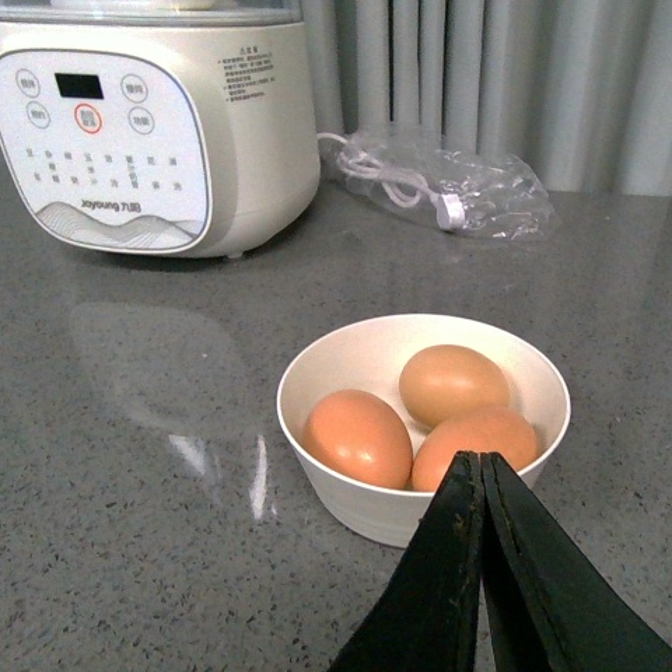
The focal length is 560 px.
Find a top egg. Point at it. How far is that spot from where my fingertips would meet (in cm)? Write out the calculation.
Where the fingertips would meet: pixel (463, 467), depth: about 10.0 cm
Top egg: pixel (448, 381), depth: about 24.6 cm
Forward = object depth - fingertip depth = 24.6 - 10.0 = 14.6 cm
Right of the fingertips: about 0.5 cm
Down from the fingertips: about -0.5 cm
Distance = sqrt(forward^2 + right^2 + down^2) = sqrt(14.6^2 + 0.5^2 + (-0.5)^2) = 14.6 cm
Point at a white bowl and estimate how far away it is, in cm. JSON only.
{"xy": [364, 356], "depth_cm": 27.1}
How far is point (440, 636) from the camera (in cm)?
6.0
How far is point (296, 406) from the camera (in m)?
0.229
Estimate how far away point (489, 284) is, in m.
0.421
